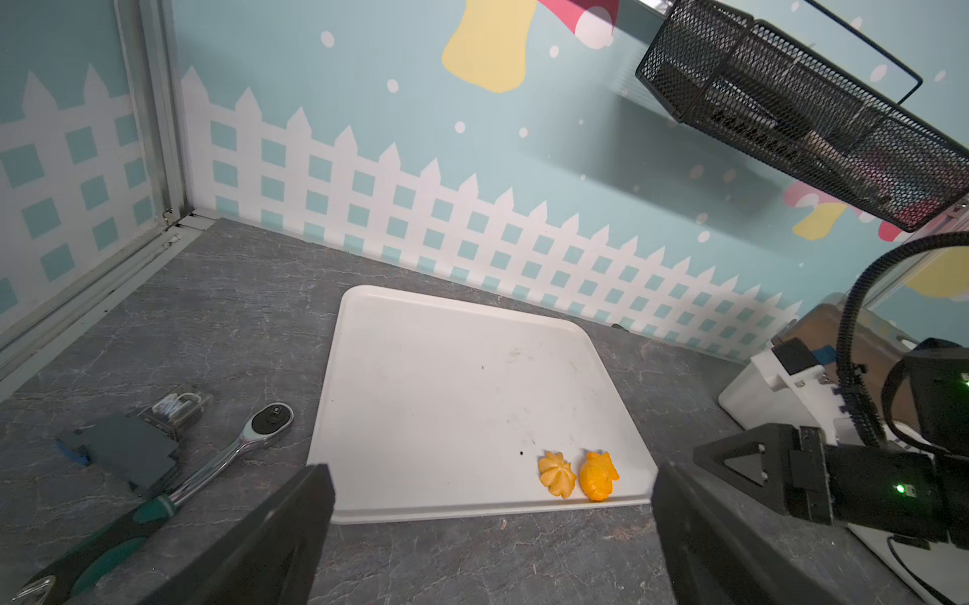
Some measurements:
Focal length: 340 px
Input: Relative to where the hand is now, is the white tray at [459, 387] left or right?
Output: Left
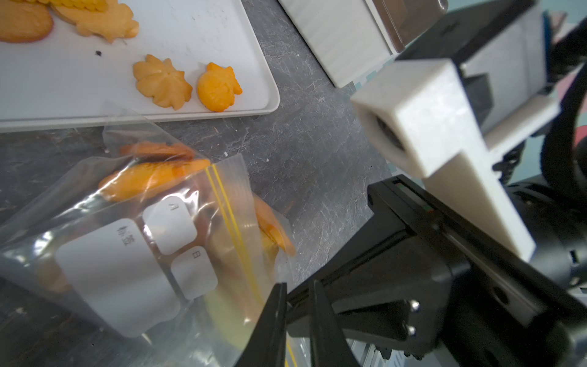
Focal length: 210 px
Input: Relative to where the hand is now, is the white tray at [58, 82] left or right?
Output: Left
